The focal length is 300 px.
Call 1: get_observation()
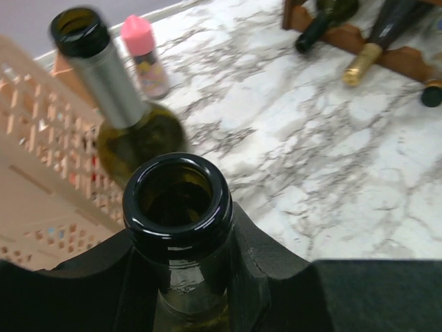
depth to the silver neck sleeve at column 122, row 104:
7.1 inches.
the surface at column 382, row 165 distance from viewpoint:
16.2 inches.
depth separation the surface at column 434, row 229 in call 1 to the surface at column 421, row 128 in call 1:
2.6 inches.
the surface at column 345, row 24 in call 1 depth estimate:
19.3 inches.
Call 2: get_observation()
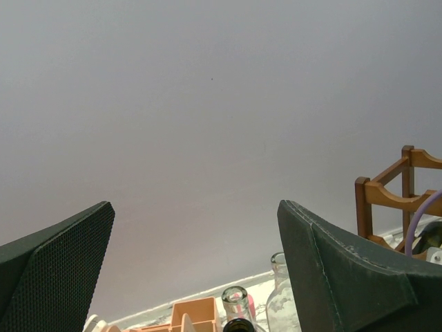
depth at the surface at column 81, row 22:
21.0 inches.
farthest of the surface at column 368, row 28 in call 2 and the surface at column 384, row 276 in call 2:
The surface at column 368, row 28 in call 2.
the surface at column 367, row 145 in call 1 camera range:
16.8 inches.
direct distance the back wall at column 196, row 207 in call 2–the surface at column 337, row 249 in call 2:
23.7 inches.
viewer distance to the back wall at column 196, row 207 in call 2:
26.7 inches.
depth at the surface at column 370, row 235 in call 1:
14.5 inches.
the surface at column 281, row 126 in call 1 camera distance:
17.8 inches.
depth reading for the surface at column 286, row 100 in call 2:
26.3 inches.
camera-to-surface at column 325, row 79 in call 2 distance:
26.8 inches.
